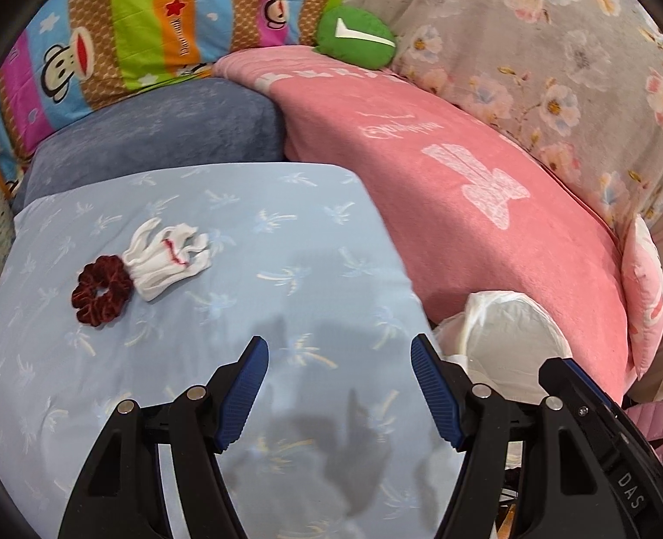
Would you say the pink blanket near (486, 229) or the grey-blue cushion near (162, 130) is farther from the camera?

The grey-blue cushion, it's more distant.

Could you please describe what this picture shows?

Black gripper jaws with blue pads extend over a light blue patterned surface holding a few small items, with a pink-covered seat, colourful cushions and a floral curtain behind it.

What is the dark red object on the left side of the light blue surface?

It is a dark red fabric hair scrunchie.

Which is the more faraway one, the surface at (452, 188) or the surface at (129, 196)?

The surface at (452, 188) lies farther out.

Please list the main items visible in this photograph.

Scrunchie, white glove, light blue cloth, pink cover, cushions, lined bin, curtain, gripper

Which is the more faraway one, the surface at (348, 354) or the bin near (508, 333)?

The bin near (508, 333), I'd say.

